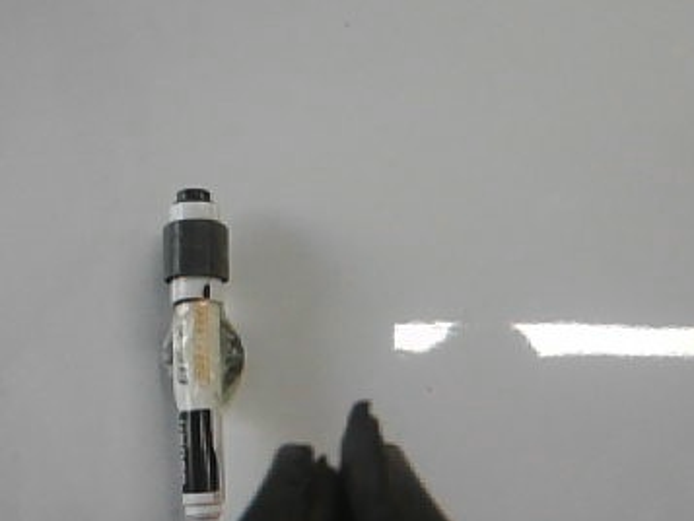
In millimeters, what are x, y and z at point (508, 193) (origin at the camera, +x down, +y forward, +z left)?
(-27, 383, -65)

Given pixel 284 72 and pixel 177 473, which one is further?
pixel 284 72

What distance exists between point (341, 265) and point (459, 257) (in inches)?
1.85

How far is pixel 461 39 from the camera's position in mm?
401

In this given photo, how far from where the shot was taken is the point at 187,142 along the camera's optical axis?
15.40 inches

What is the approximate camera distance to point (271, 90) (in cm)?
39.6

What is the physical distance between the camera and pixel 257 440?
14.07 inches

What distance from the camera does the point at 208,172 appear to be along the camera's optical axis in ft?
1.27

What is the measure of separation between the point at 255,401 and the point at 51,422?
78 mm

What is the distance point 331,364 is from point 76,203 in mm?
122

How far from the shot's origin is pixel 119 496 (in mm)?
351

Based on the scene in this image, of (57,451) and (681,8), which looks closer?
(57,451)

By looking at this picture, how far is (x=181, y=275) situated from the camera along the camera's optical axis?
1.163ft

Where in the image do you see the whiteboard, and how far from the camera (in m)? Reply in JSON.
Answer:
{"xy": [691, 107], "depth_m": 0.391}

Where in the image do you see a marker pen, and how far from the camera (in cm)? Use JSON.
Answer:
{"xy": [197, 370], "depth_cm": 34.3}

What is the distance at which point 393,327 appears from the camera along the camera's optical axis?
1.211 feet

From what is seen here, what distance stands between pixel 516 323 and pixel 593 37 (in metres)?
0.13

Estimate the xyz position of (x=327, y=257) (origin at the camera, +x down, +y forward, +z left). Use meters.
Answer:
(-0.001, 0.377, 0.008)
